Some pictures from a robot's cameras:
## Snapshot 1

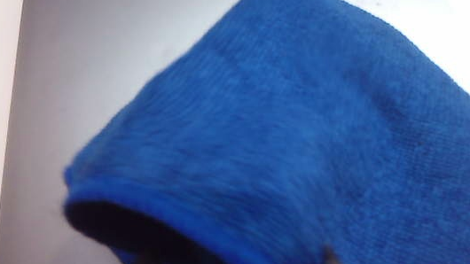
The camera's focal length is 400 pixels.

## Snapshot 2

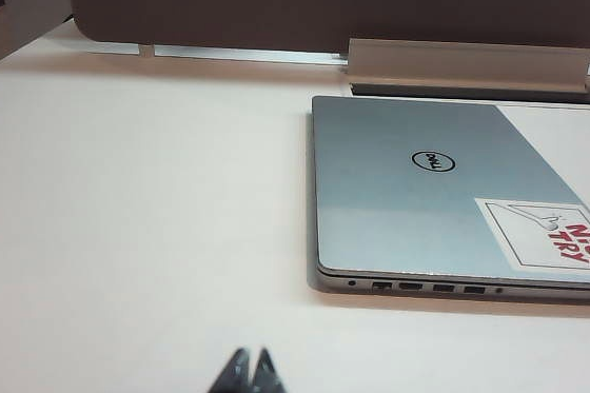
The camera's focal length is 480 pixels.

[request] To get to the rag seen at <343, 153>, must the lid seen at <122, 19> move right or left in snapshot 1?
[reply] right
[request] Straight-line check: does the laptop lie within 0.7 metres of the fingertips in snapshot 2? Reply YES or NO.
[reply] YES
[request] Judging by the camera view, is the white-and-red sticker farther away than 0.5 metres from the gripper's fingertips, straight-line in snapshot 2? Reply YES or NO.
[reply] NO
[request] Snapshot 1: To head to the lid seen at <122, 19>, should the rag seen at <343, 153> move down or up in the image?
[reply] up
